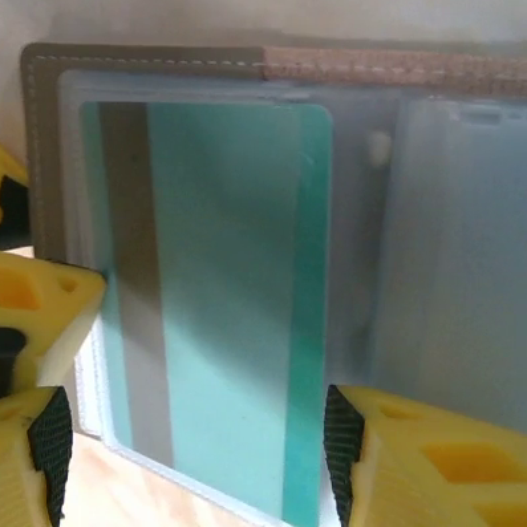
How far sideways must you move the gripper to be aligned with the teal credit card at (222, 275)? Right 0.5 centimeters.
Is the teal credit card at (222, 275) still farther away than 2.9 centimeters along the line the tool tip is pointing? No.
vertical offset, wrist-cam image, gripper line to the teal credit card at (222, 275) Up 1.8 centimeters.
